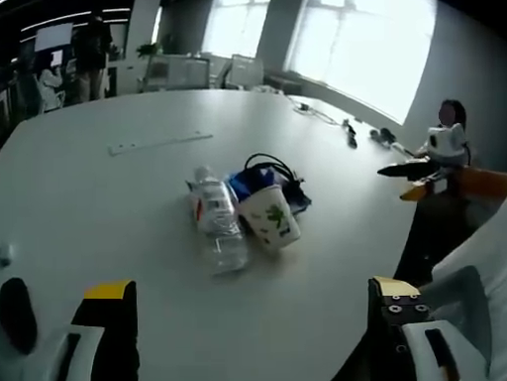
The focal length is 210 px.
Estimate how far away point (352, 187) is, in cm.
53.2
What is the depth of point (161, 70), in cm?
181.0
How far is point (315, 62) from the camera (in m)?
2.177
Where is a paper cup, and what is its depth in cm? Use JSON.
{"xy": [269, 217], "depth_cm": 27.4}
